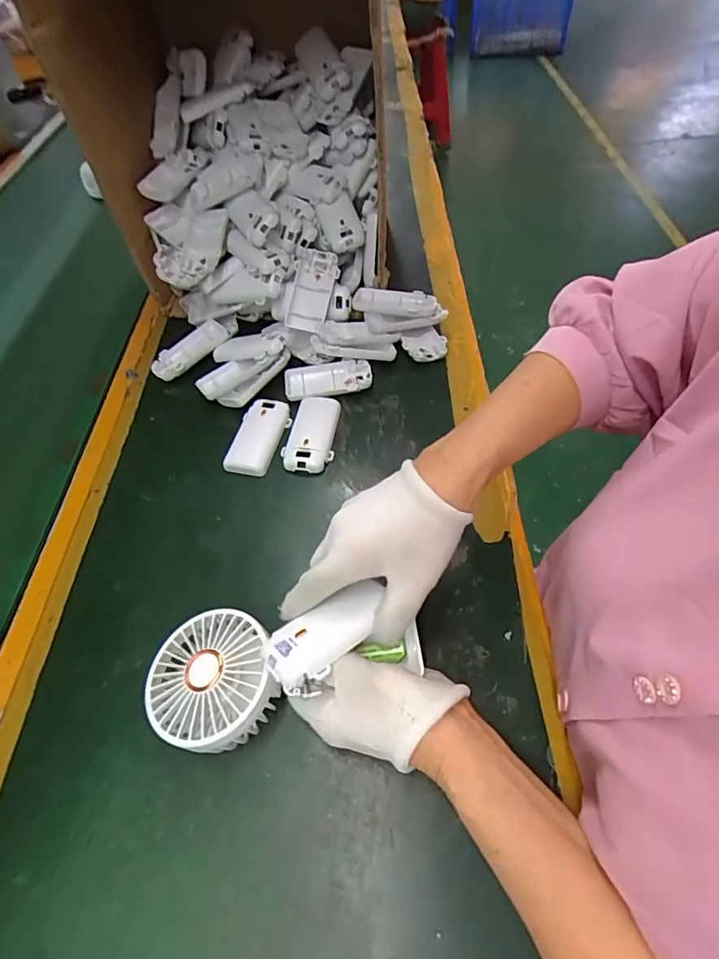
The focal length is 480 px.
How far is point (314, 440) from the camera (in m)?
0.486
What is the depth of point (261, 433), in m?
0.488
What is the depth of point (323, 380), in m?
0.529
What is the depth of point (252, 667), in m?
0.298
